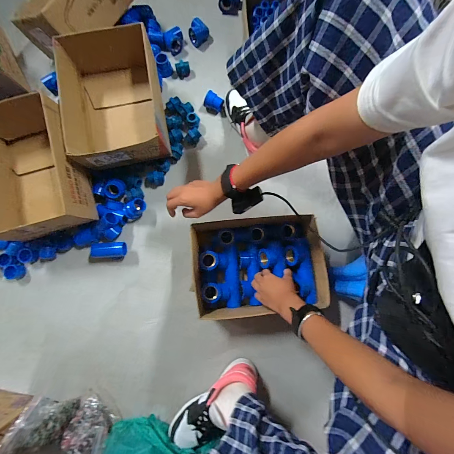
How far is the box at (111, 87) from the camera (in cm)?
63.1
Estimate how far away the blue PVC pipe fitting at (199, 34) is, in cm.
78.4
